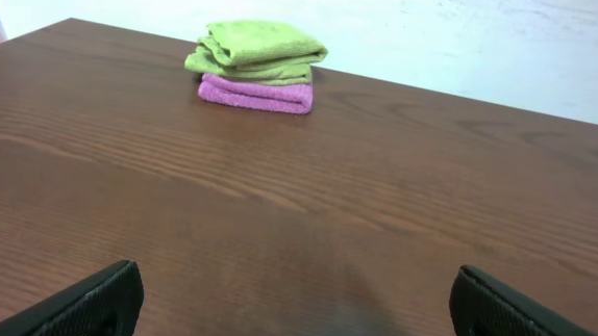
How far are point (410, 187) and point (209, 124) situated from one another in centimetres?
24.9

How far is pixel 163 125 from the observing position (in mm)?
403

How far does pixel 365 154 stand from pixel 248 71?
0.628 feet

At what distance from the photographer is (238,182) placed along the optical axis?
13.56 inches

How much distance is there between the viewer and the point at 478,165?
424mm

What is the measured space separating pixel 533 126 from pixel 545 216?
0.228 metres

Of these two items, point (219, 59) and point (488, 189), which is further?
point (219, 59)

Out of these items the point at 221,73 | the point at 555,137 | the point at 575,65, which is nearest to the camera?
the point at 221,73

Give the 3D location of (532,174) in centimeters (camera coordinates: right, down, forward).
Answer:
(29.4, 0.8, 42.6)

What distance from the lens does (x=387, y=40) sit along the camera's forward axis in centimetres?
58.9

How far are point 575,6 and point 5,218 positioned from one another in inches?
30.10

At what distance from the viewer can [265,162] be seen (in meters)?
0.374

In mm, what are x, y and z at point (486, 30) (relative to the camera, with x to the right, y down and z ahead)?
(309, -227, 554)

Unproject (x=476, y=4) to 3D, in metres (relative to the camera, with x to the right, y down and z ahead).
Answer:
(0.285, -0.263, 0.536)

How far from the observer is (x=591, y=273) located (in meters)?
0.313

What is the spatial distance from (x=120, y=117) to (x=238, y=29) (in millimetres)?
199

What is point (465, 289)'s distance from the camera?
90 millimetres

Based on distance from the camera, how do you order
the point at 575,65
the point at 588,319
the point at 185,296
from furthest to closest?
1. the point at 575,65
2. the point at 588,319
3. the point at 185,296

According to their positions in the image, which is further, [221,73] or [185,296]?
[221,73]

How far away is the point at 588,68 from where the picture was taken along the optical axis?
55.7 cm

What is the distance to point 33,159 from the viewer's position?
33.0 cm

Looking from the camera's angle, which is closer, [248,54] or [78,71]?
[248,54]

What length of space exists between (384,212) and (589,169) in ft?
1.084
